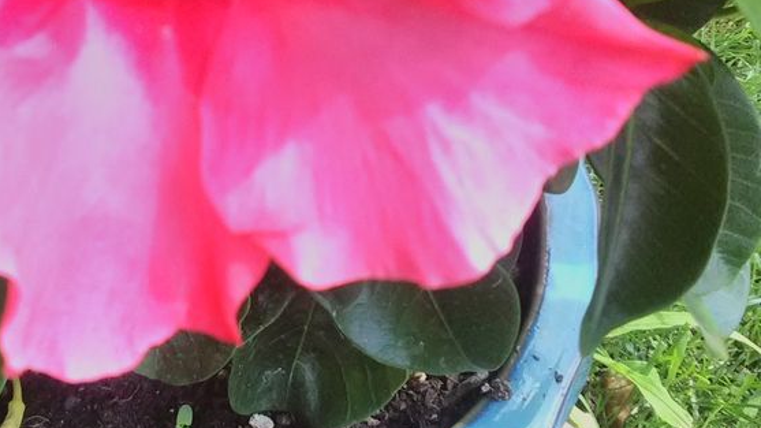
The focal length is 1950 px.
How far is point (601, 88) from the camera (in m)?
0.167
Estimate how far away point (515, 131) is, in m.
0.169
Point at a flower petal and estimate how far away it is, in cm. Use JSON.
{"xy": [409, 123], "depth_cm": 17.1}
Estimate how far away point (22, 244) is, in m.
0.177
